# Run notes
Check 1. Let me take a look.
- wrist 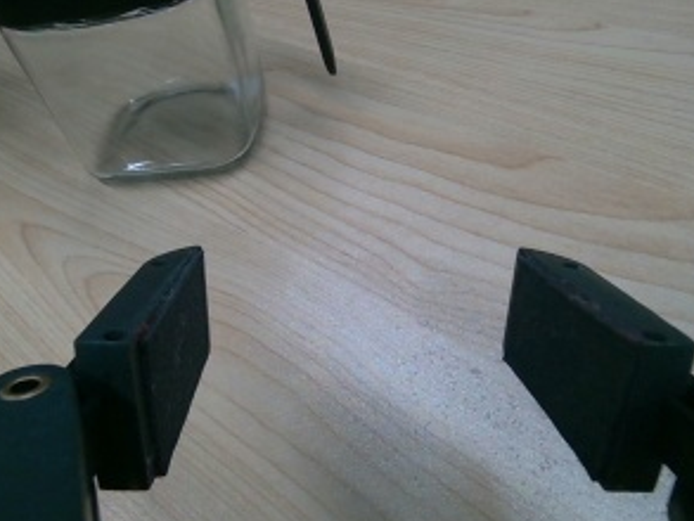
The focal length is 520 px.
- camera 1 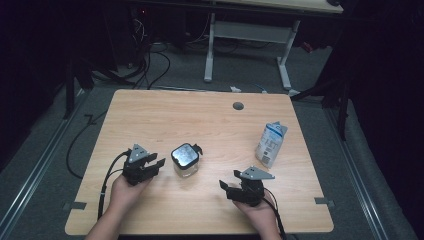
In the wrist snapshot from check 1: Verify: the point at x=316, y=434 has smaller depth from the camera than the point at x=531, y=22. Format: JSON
{"estimate": true}
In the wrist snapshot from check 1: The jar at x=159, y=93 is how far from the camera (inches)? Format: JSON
{"estimate_in": 7}
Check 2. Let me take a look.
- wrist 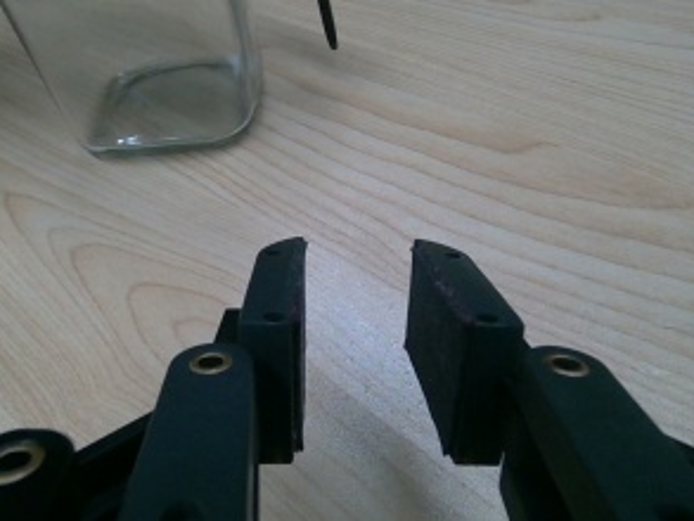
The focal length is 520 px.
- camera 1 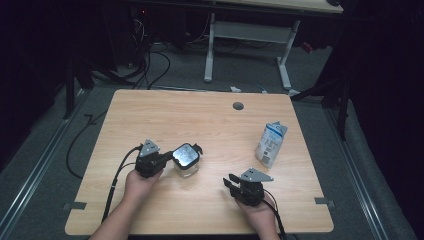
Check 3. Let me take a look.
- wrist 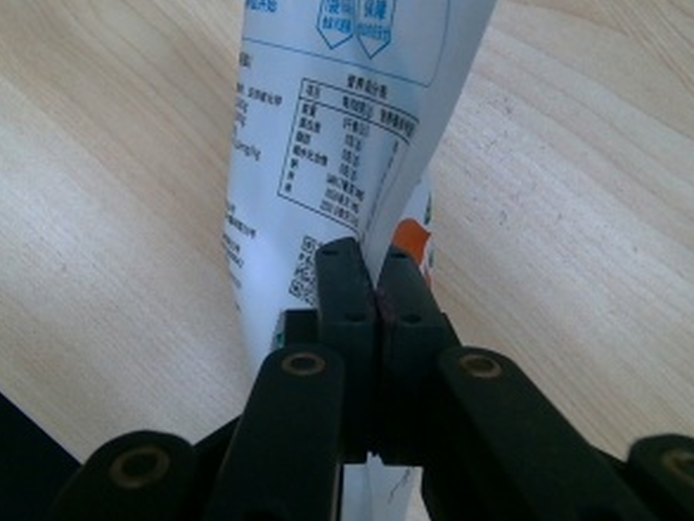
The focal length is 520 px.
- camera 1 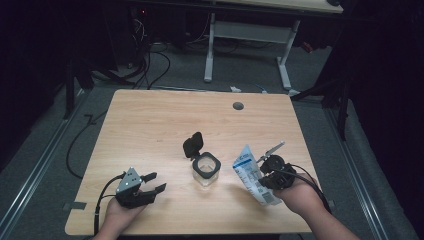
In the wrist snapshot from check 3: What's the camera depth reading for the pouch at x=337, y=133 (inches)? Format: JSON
{"estimate_in": 4}
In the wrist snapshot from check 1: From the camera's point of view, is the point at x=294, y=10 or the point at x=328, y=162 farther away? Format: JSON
{"estimate": "point at x=294, y=10"}
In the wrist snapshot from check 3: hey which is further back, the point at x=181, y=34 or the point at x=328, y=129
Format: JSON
{"estimate": "point at x=181, y=34"}
